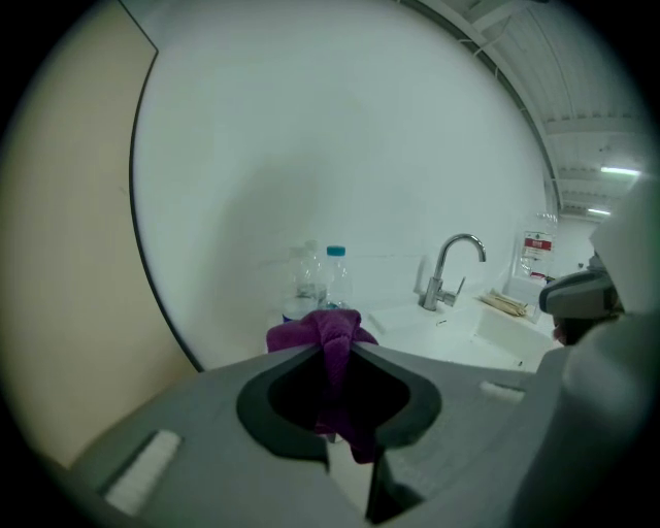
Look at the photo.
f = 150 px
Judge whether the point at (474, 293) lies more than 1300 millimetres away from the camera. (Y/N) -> N.
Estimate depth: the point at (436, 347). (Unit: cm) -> The distance between the lens and the point at (436, 347) is 41.7 centimetres.
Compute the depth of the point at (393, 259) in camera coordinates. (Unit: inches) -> The point at (393, 259) appears at a camera distance of 18.2 inches.
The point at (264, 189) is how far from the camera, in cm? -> The point at (264, 189) lies at roughly 32.8 centimetres from the camera.
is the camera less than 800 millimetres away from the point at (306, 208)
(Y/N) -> Y.
